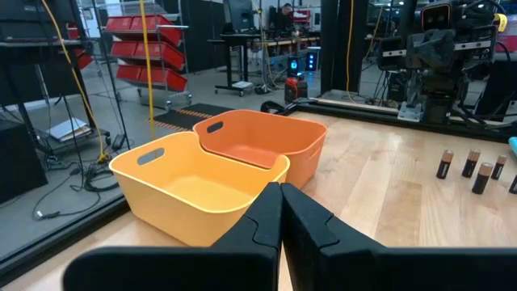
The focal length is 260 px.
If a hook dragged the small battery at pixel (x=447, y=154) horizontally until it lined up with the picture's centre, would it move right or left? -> left
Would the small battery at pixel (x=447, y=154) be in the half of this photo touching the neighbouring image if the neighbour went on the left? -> no
